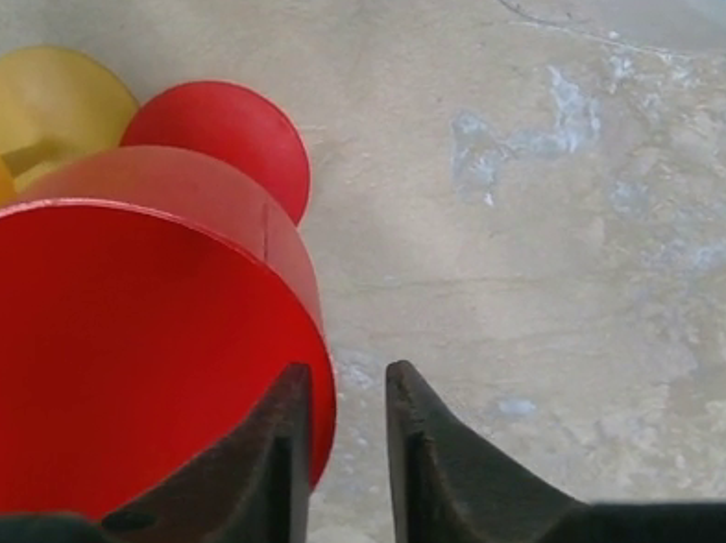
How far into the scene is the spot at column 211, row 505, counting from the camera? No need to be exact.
75 millimeters
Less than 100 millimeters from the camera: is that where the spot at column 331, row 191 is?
no
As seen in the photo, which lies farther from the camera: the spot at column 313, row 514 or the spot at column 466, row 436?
the spot at column 313, row 514
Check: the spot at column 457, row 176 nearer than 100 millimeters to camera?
no
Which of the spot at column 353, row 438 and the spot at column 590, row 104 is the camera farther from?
the spot at column 353, row 438
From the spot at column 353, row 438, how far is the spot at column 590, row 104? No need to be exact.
174 millimeters
